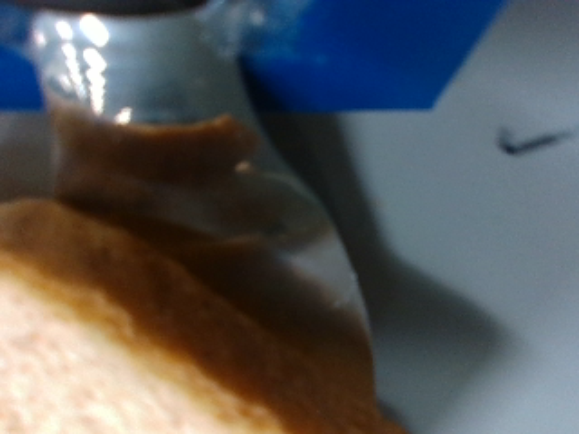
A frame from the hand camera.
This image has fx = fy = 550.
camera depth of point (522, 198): 3 inches
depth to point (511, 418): 4 inches
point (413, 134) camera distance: 3 inches
